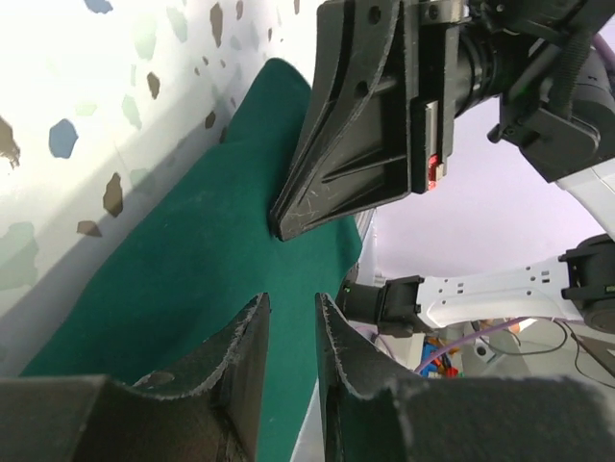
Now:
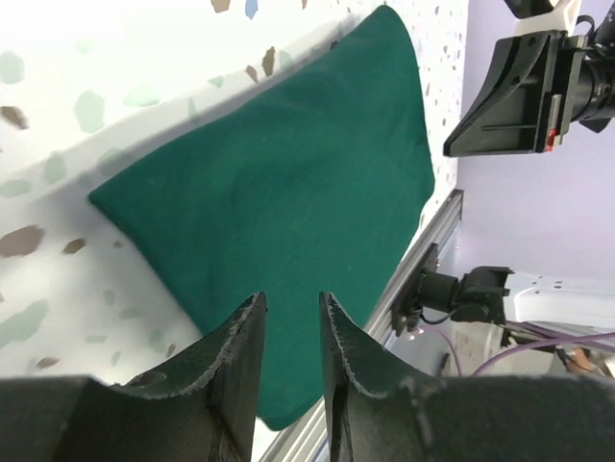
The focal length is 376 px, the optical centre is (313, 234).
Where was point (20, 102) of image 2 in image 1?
out of view
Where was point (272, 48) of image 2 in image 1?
[115, 176]
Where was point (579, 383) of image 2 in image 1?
on the gripper
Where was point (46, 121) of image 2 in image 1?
out of view
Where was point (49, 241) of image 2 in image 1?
out of view
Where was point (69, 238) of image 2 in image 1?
out of view
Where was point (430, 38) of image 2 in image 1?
hidden
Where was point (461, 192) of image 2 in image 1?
hidden
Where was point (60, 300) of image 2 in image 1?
out of view
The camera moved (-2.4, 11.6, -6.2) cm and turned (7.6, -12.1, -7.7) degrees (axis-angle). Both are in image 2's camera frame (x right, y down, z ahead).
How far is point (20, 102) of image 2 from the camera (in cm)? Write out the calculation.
In image 1: out of view, so can't triangulate
Depth ~ 14.6 cm
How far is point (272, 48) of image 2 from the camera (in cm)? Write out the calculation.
In image 1: (115, 176)
Lens distortion: small
With the camera's turn undone = (115, 176) rotated by (-7.6, 12.1, 7.7) degrees = (215, 210)
Shift in y = 210 - 48 = 162 px
Pixels from centre = 210 - 234 = -24 px
Depth = (focal length * move down - pixels from centre * move ahead) / shift = (376 * 11.6 - (-24) * (-6.2)) / 162 = (4361.6 - 148.8) / 162 = 4212.8 / 162 = 26.0 cm
